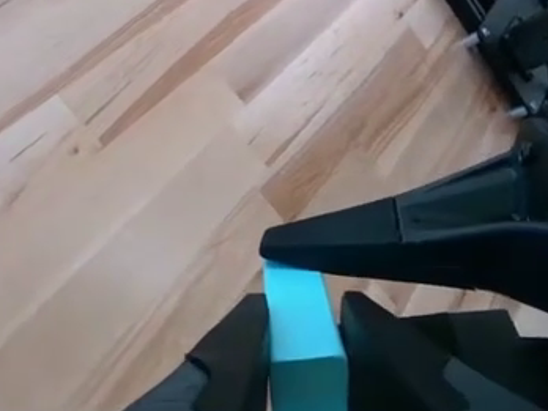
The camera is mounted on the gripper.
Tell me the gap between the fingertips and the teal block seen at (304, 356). about 1.8cm
